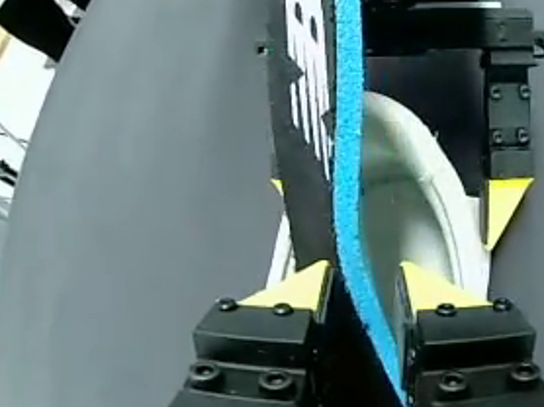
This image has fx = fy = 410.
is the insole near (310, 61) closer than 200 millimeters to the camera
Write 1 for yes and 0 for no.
1

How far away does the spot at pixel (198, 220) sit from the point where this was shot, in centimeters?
28.4 centimeters

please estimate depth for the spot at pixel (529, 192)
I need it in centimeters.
18.8 centimeters

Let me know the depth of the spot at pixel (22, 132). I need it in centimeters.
195.7 centimeters

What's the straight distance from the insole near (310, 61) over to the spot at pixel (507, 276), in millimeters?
153 millimeters

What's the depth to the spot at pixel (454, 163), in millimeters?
214 millimeters

